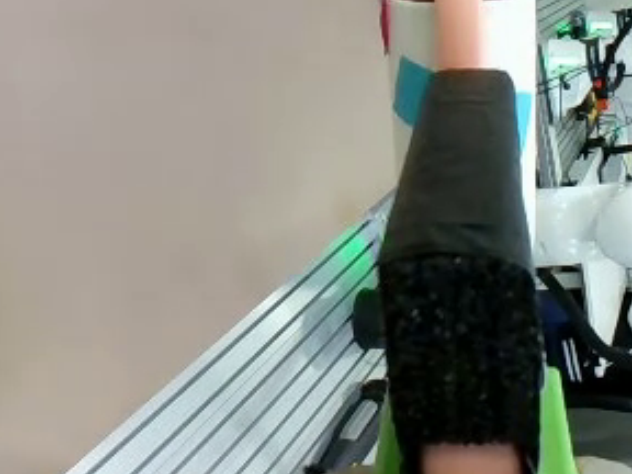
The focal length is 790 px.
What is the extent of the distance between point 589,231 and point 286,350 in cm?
43.9

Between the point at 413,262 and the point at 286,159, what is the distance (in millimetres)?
525

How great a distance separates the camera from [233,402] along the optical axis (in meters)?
0.77

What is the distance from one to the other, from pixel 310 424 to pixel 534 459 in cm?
80.7

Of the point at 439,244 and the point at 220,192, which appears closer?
the point at 439,244

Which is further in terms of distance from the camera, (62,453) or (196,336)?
(196,336)

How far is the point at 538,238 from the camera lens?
1040 mm

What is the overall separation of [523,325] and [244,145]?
19.01 inches

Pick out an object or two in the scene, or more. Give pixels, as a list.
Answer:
- container [510,49]

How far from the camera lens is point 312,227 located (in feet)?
2.11

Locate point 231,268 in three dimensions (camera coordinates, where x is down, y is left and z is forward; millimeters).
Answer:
(22, 59, 546)

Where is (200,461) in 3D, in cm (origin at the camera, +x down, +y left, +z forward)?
(20.9, 11.1, 72.0)

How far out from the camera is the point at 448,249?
90 mm

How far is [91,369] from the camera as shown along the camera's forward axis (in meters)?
0.43

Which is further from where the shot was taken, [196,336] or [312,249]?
[312,249]

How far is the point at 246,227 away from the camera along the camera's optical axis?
564 millimetres

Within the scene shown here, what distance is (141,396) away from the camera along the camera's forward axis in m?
0.46

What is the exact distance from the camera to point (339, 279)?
970 mm
